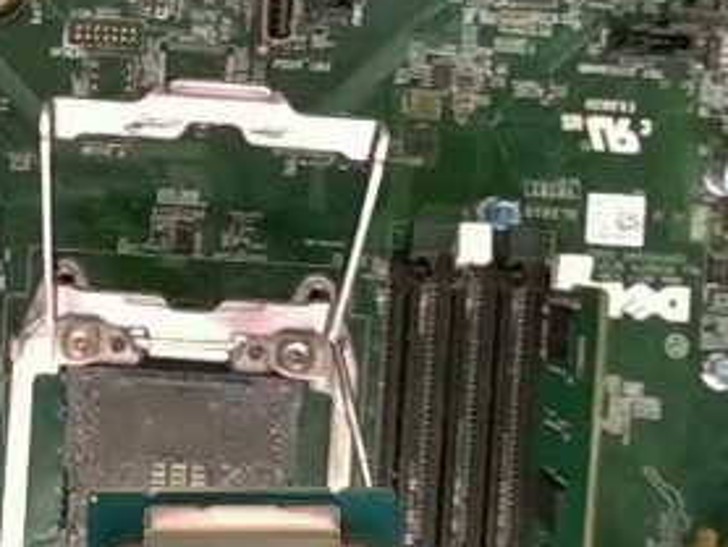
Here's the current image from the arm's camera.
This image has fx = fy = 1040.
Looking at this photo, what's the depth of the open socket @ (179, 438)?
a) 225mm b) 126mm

a

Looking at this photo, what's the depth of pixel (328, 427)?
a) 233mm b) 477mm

a

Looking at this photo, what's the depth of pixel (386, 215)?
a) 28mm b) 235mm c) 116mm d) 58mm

b

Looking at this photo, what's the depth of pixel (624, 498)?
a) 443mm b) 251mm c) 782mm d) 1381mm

b

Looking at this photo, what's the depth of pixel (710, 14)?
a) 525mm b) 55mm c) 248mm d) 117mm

c

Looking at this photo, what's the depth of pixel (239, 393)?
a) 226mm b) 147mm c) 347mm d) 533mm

a

